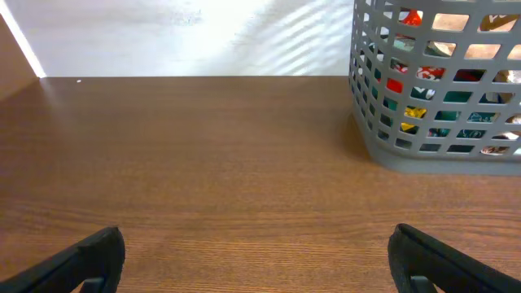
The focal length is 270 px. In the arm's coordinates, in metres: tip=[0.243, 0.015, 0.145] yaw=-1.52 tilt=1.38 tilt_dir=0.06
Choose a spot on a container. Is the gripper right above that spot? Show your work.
Container: at (431, 146)
Where the gripper would land: below the image
Gap right in the image: about 0.199 m
Gap up in the image: about 0.193 m
Image right, in the arm's axes = (cos(yaw), sin(yaw)) = (cos(-1.52), sin(-1.52)) = (0.051, -0.999)
Image up, in the arm's axes = (-sin(yaw), cos(yaw)) = (0.999, 0.051)
Move = gap right * image right + gap up * image up = 0.199 * (0.051, -0.999) + 0.193 * (0.999, 0.051) = (0.203, -0.189) m
Target = tip + move = (0.243, 0.015) + (0.203, -0.189) = (0.446, -0.174) m
Distance to move = sqrt(0.203^2 + (-0.189)^2) = 0.277 m
Lined up (within 0.02 m)? 0.277 >= 0.02, so no
